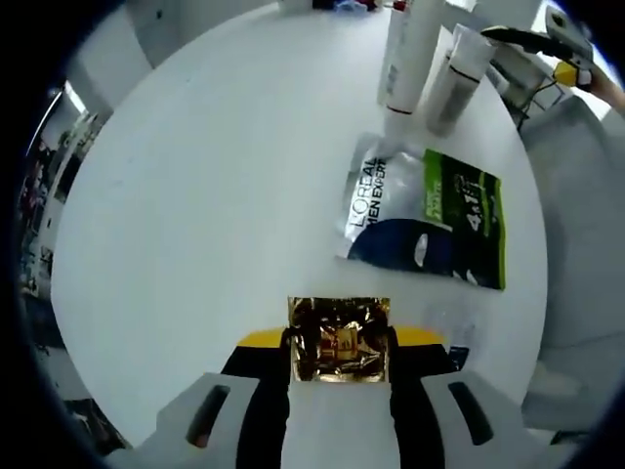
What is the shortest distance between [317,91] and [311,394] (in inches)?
11.92

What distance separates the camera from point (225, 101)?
0.677 feet

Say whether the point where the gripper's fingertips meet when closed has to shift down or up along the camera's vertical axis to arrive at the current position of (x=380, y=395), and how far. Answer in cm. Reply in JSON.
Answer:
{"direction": "down", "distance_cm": 6.3}

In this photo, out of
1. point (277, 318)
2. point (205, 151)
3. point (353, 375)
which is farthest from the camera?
point (205, 151)

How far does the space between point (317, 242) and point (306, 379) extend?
0.097m

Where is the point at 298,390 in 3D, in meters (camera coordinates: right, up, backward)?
(-0.025, -0.108, -0.119)

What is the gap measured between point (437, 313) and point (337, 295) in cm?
7.7

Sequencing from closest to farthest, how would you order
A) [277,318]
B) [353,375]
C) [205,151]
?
1. [353,375]
2. [277,318]
3. [205,151]

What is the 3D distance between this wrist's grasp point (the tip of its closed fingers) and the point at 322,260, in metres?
0.043

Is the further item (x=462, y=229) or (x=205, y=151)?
(x=205, y=151)

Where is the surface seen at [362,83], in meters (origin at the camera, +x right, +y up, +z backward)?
(0.039, 0.202, -0.208)

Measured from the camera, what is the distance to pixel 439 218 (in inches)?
5.85

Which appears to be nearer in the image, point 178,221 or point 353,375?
point 353,375

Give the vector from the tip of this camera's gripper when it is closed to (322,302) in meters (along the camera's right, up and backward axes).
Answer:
(-0.004, 0.012, -0.001)

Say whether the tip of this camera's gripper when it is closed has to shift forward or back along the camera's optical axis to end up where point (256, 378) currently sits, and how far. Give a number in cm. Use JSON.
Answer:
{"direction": "back", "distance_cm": 6.2}

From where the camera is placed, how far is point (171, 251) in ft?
0.486

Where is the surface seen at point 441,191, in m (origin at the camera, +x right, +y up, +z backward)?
(0.093, 0.041, -0.156)

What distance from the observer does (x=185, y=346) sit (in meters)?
0.125

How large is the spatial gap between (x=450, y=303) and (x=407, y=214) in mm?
77

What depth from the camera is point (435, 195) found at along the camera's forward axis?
155 millimetres

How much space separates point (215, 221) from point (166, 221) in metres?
0.067

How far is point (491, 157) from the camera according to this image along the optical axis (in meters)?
0.176

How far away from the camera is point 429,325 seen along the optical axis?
13.1 cm

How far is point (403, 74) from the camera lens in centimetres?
11.0

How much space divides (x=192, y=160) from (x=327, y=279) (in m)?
0.192

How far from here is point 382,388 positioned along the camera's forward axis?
119 mm

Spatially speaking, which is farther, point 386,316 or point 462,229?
point 462,229
